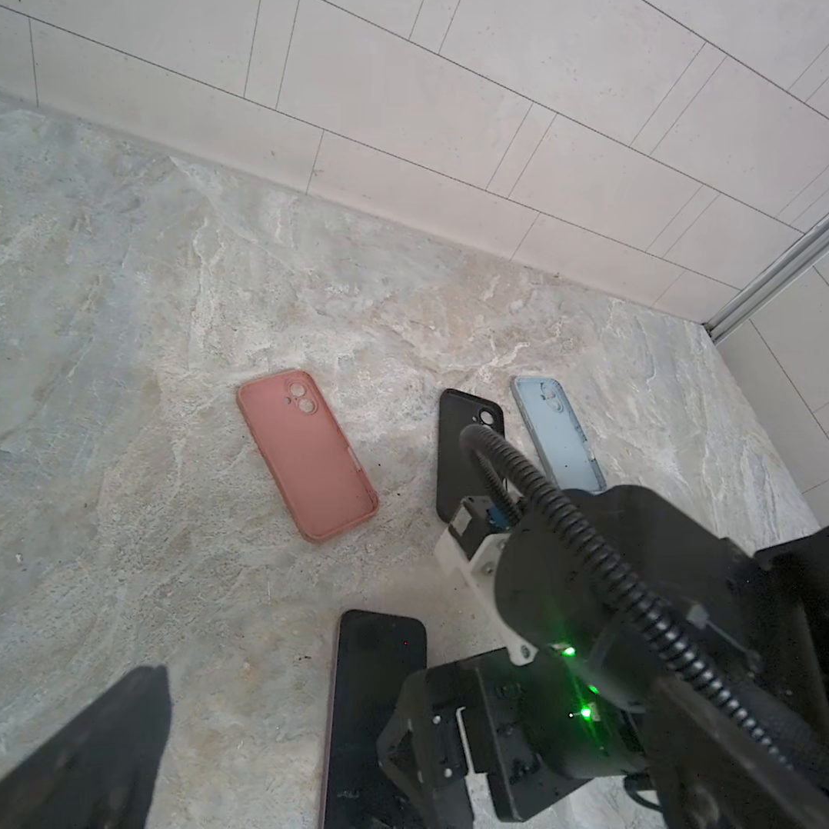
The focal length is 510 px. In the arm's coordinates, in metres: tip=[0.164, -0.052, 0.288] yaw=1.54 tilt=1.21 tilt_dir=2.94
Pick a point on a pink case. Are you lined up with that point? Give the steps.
Pink case: pixel (330, 497)
Going straight down, the gripper lands at: (200, 820)
Error right in the picture: about 0.056 m
Error up in the picture: about 0.204 m
Picture right, in the arm's axes = (cos(yaw), sin(yaw)) = (cos(1.54), sin(1.54)) = (0.031, 1.000)
Picture up, in the arm's axes = (-sin(yaw), cos(yaw)) = (-1.000, 0.031)
Move = error right * picture right + error up * picture up = 0.056 * (0.031, 1.000) + 0.204 * (-1.000, 0.031) = (-0.202, 0.062) m
Goal = tip + move = (0.164, -0.052) + (-0.202, 0.062) = (-0.038, 0.010) m
Distance to move = sqrt((-0.202)^2 + 0.062^2) = 0.211 m
Lined up (within 0.02 m)? 0.211 >= 0.02, so no
